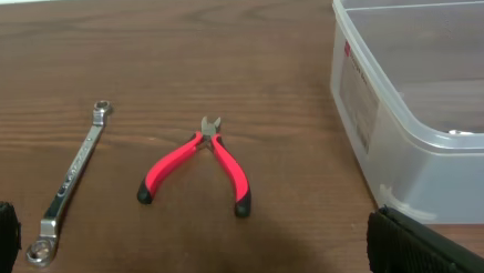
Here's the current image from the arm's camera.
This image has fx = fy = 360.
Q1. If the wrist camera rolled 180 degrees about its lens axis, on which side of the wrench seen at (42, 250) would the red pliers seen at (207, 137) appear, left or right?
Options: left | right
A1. left

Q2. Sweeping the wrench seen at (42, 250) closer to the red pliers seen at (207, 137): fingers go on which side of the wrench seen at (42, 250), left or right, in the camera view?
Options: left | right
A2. left

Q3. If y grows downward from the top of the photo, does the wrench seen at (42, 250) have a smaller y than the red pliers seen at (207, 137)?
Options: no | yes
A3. no

